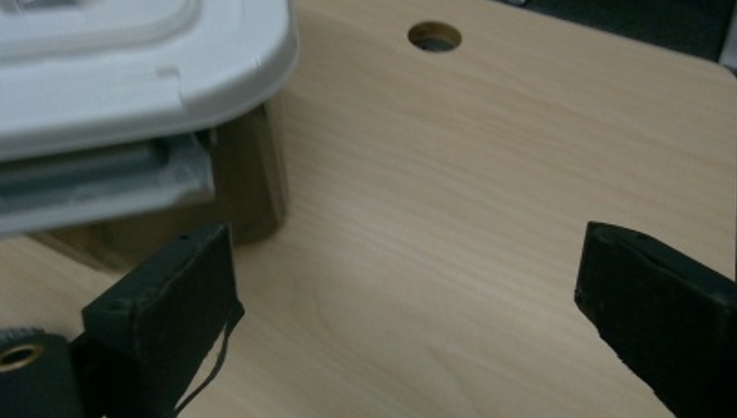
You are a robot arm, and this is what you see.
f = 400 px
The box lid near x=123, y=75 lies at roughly 5.2 inches from the camera.
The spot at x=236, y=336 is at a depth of 8.4 inches.
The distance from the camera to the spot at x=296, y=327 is 8.5 inches.
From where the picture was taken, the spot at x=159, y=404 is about 2.5 inches away.
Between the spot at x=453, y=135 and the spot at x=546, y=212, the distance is 3.4 inches.
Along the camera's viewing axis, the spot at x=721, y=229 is 9.9 inches out.
